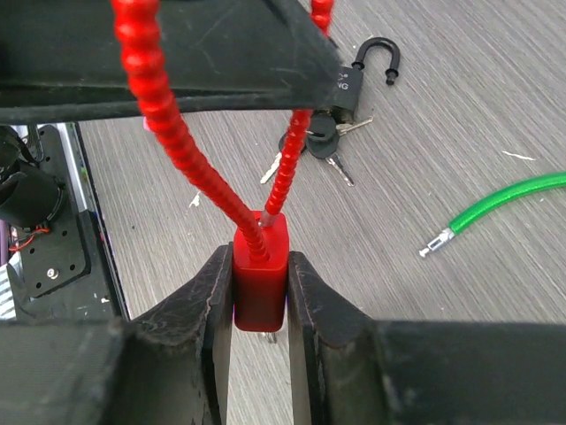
### Looking at this photo, what's the depth of point (21, 88)?
Somewhere near 7.2 cm.

### How far back is point (409, 126) relative to point (386, 390), as seen by the camera?
32.1 cm.

### What is the depth value of point (232, 80)?
Roughly 8.1 cm.

